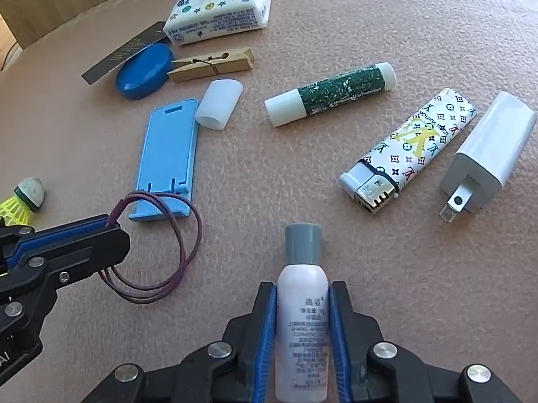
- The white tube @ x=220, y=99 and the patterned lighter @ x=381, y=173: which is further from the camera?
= white tube
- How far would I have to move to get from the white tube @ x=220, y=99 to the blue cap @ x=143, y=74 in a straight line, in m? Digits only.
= 0.08
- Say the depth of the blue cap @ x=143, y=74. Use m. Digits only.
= 0.18
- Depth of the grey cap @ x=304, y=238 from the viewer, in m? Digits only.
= 0.12
